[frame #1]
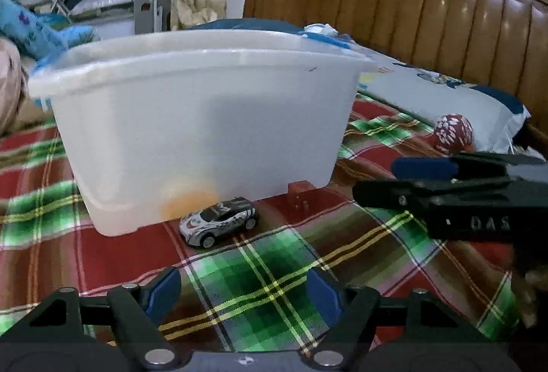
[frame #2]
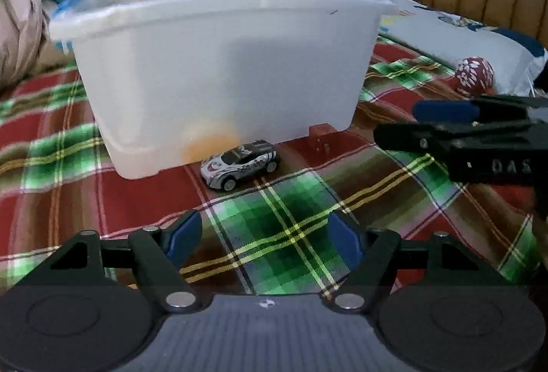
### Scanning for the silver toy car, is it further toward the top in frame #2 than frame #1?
yes

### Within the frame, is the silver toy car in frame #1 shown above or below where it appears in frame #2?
below

